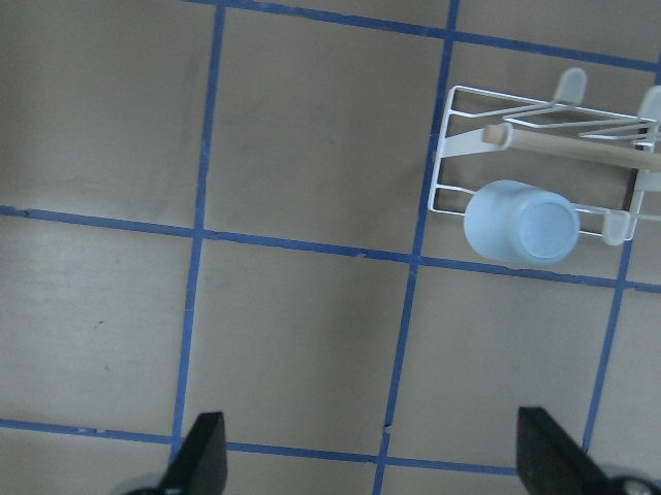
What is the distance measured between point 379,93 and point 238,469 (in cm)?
45.0

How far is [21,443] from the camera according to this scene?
0.537m

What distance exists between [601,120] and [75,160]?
560 millimetres

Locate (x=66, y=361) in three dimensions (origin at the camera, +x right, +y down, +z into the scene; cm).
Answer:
(-29.2, 12.5, 52.7)

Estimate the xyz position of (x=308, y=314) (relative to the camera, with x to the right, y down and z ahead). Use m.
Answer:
(-0.027, 0.074, 0.533)

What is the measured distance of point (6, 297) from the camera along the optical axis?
1.687 feet

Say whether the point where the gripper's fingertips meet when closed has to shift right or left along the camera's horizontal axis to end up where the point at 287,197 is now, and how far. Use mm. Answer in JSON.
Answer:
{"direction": "left", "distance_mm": 60}

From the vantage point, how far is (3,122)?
490mm

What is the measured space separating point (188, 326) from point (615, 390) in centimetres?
49.8

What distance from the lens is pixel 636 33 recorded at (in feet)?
1.668

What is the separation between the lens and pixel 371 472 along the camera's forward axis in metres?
0.562

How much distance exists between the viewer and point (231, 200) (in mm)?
512

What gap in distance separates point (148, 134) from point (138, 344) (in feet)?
0.747

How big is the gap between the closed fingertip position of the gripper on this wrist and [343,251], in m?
0.369

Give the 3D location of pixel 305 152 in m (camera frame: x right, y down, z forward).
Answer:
(-0.029, -0.101, 0.508)

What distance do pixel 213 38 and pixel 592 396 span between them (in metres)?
0.581

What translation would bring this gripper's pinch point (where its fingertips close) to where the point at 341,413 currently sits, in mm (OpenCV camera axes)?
(-2, 132, 390)

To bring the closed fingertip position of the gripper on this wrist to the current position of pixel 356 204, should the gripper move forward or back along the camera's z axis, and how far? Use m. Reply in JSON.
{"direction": "forward", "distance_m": 0.359}

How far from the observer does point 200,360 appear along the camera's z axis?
53.4cm

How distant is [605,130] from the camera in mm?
518

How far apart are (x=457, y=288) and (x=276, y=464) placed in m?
0.290

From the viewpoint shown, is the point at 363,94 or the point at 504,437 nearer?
the point at 363,94

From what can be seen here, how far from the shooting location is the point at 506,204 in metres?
0.389

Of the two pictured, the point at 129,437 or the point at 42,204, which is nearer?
the point at 42,204
